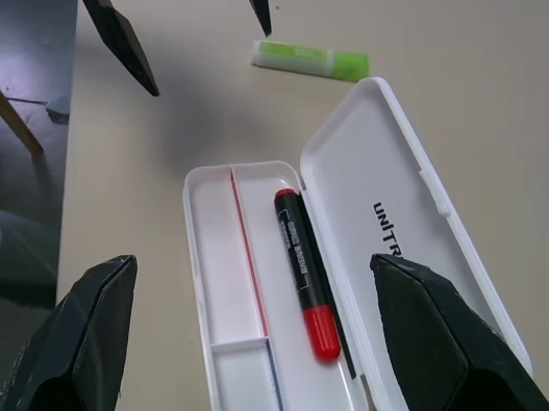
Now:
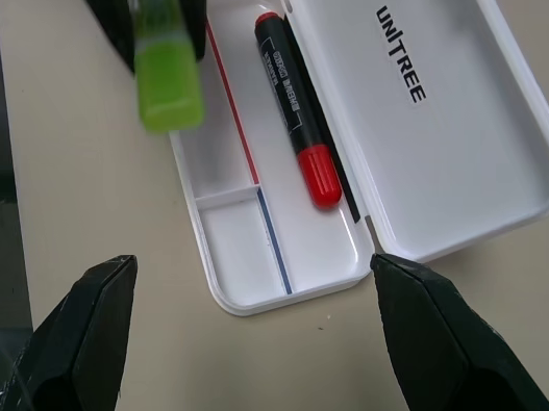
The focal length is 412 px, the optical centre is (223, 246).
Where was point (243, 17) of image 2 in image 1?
[265, 186]
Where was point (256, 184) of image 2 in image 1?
[265, 336]
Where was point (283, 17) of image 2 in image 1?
[298, 193]
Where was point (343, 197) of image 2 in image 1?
[342, 354]
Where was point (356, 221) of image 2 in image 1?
[353, 377]
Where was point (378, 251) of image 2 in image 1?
[372, 409]
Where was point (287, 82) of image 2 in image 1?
[298, 248]
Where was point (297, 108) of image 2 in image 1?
[305, 271]
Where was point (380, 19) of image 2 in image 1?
[376, 211]
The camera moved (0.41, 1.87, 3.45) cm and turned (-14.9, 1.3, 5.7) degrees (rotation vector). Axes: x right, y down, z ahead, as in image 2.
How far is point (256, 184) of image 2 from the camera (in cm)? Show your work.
Same point in image 1: (265, 336)
Lens distortion: small
Corrected for the turn = (265, 336) rotated by (14.9, -1.3, -5.7) degrees = (258, 224)
Disparity in y = 224 - 184 = 40 px
Pixels from centre = 224 - 246 = -22 px
Depth = (focal length * move down - pixels from centre * move ahead) / disparity = (412 * 1.87 - (-22) * 3.45) / 40 = (770.44 - (-75.9)) / 40 = 846.34 / 40 = 21.2 cm
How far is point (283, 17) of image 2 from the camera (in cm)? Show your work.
Same point in image 1: (298, 193)
Lens distortion: small
Corrected for the turn = (298, 193) rotated by (14.9, -1.3, -5.7) degrees = (282, 71)
Disparity in y = 71 - 17 = 54 px
Pixels from centre = 71 - 246 = -175 px
Depth = (focal length * move down - pixels from centre * move ahead) / disparity = (412 * 1.87 - (-175) * 3.45) / 54 = (770.44 - (-603.75)) / 54 = 1374.19 / 54 = 25.4 cm
